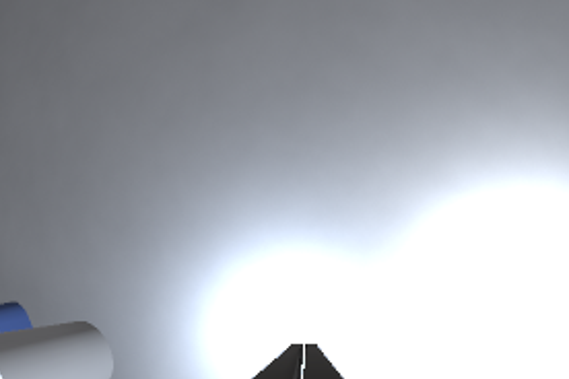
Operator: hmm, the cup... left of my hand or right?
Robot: Left.
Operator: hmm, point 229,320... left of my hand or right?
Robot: Left.
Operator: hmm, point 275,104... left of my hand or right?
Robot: Left.
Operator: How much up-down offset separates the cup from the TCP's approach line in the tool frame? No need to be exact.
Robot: 5 cm down.
